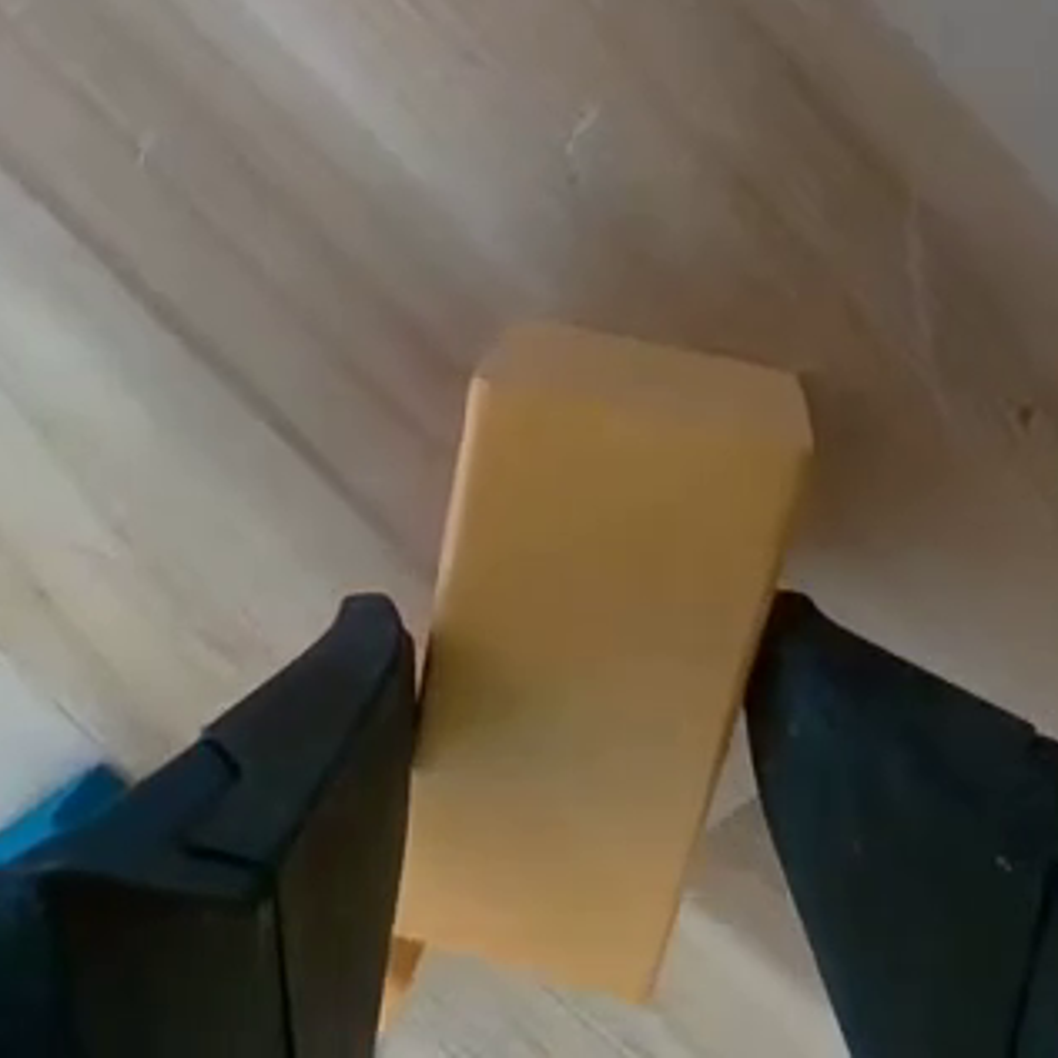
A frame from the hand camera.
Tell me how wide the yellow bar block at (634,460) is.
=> 1.1 in
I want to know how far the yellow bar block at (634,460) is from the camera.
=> 3.5 in
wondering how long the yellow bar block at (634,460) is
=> 2.4 in
